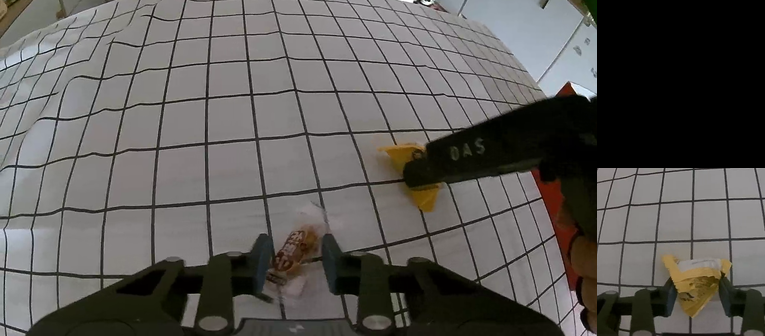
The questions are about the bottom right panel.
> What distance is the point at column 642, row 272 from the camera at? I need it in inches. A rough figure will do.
8 inches
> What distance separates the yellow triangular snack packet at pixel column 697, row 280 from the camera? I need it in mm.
132 millimetres
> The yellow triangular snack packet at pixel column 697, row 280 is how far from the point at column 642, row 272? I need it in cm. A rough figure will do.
8 centimetres
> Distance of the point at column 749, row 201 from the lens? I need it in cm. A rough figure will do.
19 centimetres
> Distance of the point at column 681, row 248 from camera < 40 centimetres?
yes
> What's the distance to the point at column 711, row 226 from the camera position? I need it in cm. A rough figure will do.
19 centimetres
